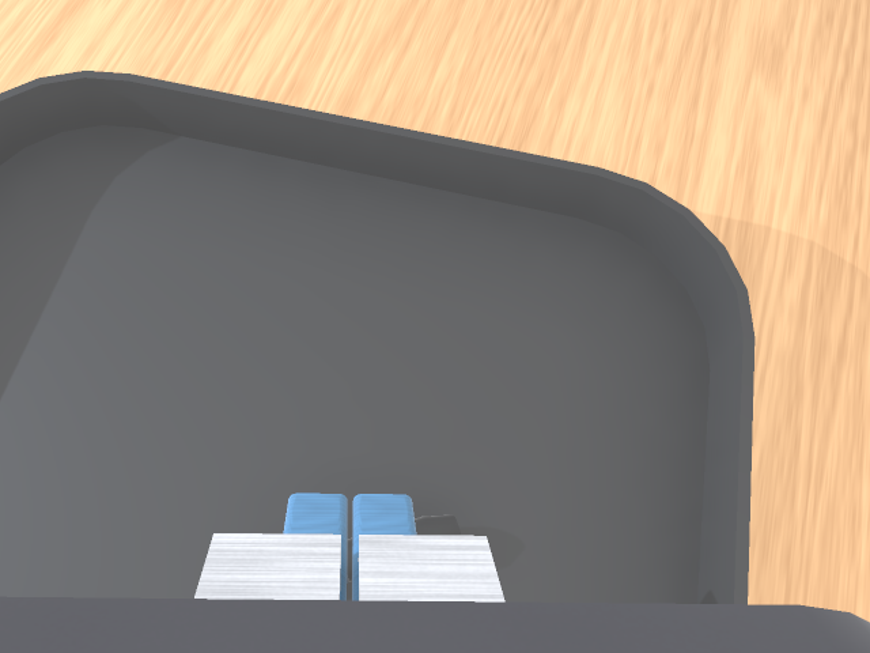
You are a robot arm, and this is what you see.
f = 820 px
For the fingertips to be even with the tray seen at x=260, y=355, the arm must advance 6.0 cm.
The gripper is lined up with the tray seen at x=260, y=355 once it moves 2.4 cm left and 1.8 cm up.
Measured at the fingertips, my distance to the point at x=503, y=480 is 5.3 cm.
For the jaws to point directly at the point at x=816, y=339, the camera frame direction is up.
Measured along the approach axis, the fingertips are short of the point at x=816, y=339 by 6.8 cm.
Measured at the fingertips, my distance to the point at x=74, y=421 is 8.5 cm.
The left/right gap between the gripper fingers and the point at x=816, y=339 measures 12.9 cm right.
